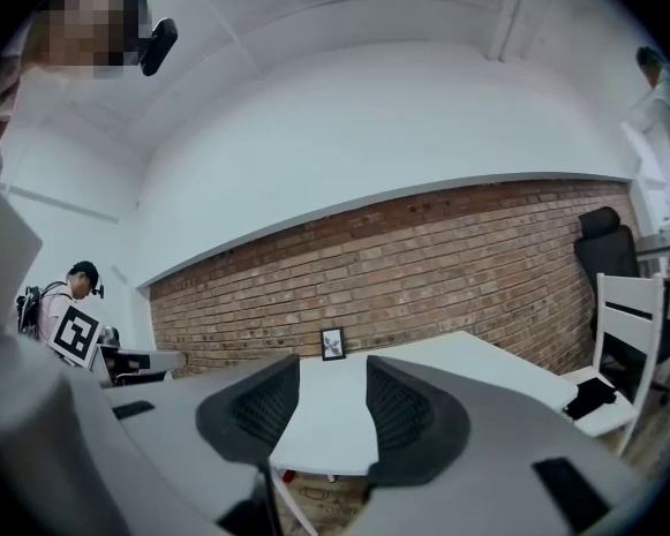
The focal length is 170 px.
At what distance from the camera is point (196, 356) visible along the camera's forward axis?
97.7cm

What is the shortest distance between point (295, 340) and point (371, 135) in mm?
1116

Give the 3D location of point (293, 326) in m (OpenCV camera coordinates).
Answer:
(-0.214, 0.303, 0.854)

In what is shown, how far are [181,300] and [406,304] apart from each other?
155.1cm

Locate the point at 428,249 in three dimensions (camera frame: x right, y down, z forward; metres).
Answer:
(0.441, -0.089, 0.766)

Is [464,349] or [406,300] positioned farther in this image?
[406,300]

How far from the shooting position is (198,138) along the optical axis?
108.9 cm

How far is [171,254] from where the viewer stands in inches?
37.96

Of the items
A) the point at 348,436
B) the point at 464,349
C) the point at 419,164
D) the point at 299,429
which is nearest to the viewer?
the point at 348,436

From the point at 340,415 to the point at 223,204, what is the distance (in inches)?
44.61

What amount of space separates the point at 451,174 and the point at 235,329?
139.8 centimetres

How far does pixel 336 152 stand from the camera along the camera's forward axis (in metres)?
0.78

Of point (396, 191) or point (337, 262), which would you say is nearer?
point (396, 191)

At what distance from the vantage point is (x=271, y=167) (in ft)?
2.77

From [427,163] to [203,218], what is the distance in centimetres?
127.2

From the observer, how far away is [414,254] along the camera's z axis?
77.8 centimetres

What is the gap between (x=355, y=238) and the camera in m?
0.85

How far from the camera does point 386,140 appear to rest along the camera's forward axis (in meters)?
0.73

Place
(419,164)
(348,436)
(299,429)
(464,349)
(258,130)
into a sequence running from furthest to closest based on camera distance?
1. (258,130)
2. (419,164)
3. (464,349)
4. (299,429)
5. (348,436)

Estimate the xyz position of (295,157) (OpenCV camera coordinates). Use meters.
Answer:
(-0.204, -0.584, 0.821)

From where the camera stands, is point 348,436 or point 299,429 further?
point 299,429

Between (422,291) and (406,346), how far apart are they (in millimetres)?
261

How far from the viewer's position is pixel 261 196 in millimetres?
831
